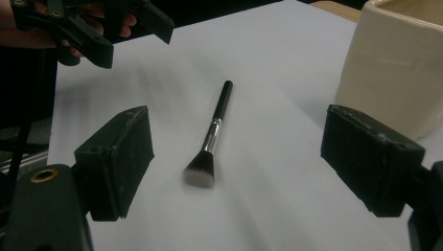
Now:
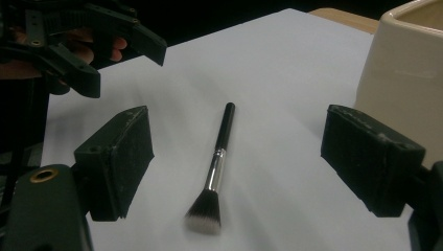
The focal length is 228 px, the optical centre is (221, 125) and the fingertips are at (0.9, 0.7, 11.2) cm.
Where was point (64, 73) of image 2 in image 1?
[81, 43]
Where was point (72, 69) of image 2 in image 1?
[88, 40]
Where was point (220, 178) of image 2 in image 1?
[215, 143]
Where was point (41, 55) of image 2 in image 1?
[60, 25]
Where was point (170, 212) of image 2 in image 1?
[170, 170]
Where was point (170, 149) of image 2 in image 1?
[172, 121]
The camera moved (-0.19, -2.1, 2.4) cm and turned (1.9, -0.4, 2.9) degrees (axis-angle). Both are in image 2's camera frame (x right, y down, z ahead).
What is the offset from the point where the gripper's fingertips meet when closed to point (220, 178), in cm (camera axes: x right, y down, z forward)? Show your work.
Match in image 1: (215, 143)
Lens distortion: small
With the camera's turn undone = (215, 143) rotated by (-1.9, 0.4, -2.9) degrees = (218, 151)
Shift in y = 151 - 178 = -27 px
Pixels from centre = 151 - 125 = 26 px
Depth = (focal length * move down - pixels from centre * move ahead) / shift = (228 * (-2.1) - 26 * 2.4) / (-27) = (-478.8 - 62.4) / (-27) = -541.2 / (-27) = 20.0 cm
Right of the camera = (x - centre x) * depth / focal length = (220 - 221) * 20.0 / 228 = -0.1 cm
Down from the camera = (y - centre y) * depth / focal length = (178 - 125) * 20.0 / 228 = 4.6 cm
From the fingertips = (right, down, depth) - fingertips = (-0.1, 4.6, 20.0) - (0.9, 0.7, 11.2) = (-1.0, 3.9, 8.8) cm
If I closed now, would that point be between the fingertips? no
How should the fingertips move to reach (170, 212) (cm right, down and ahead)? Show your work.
Match in image 1: (170, 170)
Lens distortion: small
With the camera's turn undone = (170, 170) rotated by (-1.9, 0.4, -2.9) degrees = (174, 180)
Shift in y = 180 - 212 = -32 px
Pixels from centre = 180 - 125 = 55 px
Depth = (focal length * move down - pixels from centre * move ahead) / shift = (228 * (-2.1) - 55 * 2.4) / (-32) = (-478.8 - 132) / (-32) = -610.8 / (-32) = 19.1 cm
Right of the camera = (x - centre x) * depth / focal length = (170 - 221) * 19.1 / 228 = -4.3 cm
Down from the camera = (y - centre y) * depth / focal length = (212 - 125) * 19.1 / 228 = 7.3 cm
From the fingertips = (right, down, depth) - fingertips = (-4.3, 7.3, 19.1) - (0.9, 0.7, 11.2) = (-5.2, 6.6, 7.9) cm
If I closed now, would that point be between the fingertips? no
